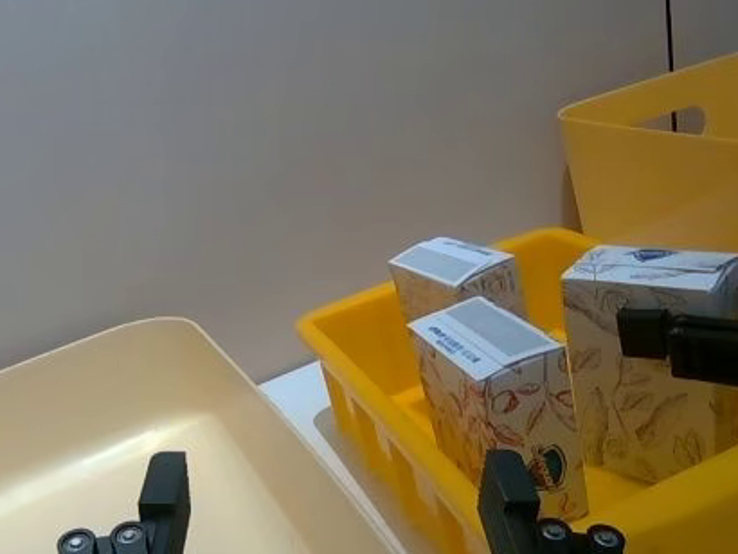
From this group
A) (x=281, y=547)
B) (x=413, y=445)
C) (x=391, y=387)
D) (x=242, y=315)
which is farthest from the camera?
(x=242, y=315)

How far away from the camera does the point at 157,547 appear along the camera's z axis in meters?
0.151

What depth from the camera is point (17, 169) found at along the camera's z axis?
40.6cm

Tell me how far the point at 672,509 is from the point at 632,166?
302 mm

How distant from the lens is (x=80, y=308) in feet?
1.445

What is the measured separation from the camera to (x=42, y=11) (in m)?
0.394

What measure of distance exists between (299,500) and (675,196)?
292 mm

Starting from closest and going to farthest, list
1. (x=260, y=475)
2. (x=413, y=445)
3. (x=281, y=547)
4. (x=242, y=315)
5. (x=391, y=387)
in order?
1. (x=413, y=445)
2. (x=281, y=547)
3. (x=260, y=475)
4. (x=391, y=387)
5. (x=242, y=315)

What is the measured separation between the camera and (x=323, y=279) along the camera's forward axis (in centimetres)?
51.3

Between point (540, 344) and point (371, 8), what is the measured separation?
30.6 cm

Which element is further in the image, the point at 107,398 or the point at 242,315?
the point at 242,315

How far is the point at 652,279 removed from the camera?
0.287m

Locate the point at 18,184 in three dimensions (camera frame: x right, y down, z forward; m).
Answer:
(-0.207, -0.055, 0.408)

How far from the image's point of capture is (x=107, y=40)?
412 millimetres

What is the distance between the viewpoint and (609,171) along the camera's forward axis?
500 mm

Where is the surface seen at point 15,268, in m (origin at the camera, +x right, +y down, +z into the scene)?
(-0.216, -0.005, 0.418)

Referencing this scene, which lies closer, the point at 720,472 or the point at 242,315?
the point at 720,472

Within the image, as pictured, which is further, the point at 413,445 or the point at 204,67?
the point at 204,67

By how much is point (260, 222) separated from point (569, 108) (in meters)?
0.250

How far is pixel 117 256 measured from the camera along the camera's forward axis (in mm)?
444

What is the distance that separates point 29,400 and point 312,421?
0.585 ft

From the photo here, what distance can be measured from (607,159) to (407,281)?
0.207m

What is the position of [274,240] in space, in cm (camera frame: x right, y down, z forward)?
(-6.6, -2.5, 48.9)
